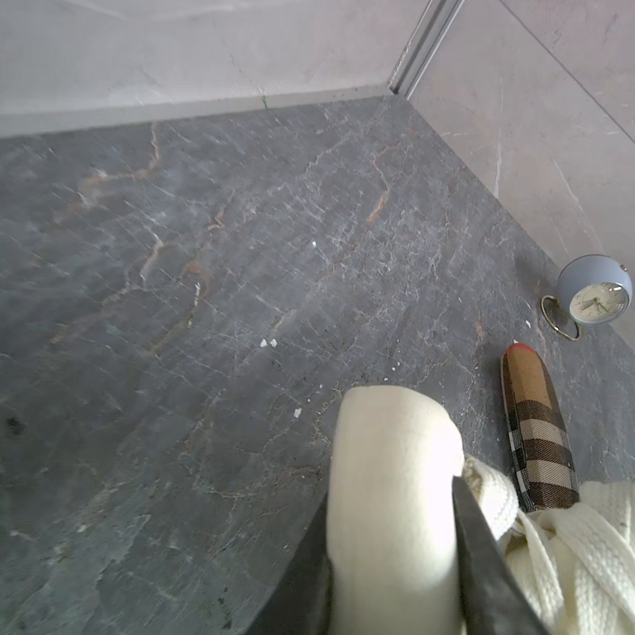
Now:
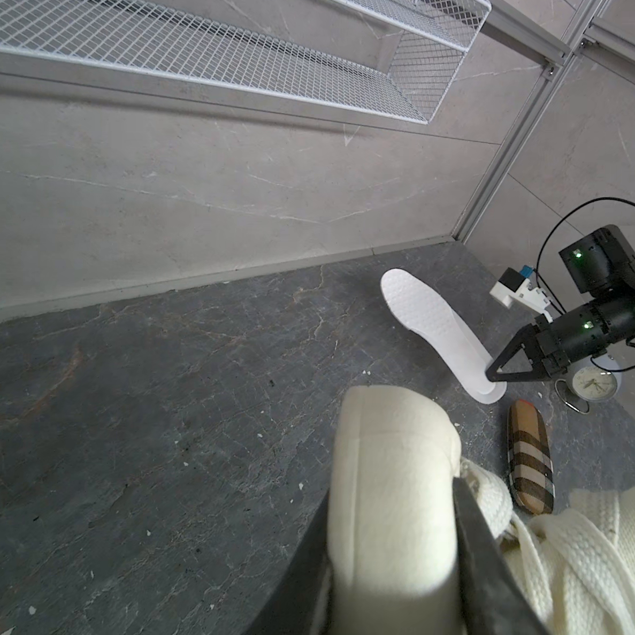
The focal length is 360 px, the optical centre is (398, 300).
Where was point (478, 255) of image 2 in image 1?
[429, 119]
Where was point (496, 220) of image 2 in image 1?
[454, 62]
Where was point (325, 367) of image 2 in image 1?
[177, 350]
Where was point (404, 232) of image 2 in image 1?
[318, 72]
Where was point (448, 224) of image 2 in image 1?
[385, 65]
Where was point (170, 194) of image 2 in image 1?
out of view
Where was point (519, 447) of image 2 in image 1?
[530, 426]
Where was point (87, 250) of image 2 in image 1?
out of view
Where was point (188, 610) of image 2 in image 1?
out of view
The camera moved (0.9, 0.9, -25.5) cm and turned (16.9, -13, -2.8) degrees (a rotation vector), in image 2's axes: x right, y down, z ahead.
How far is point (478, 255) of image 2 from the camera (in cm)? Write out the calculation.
Same point in image 1: (429, 119)
Lens distortion: small, but non-square pixels can throw off triangulation
Depth by eye: about 96.4 cm
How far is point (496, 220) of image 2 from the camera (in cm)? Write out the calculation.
Same point in image 1: (454, 62)
Lens distortion: small, but non-square pixels can throw off triangulation
Depth by eye: about 91.1 cm
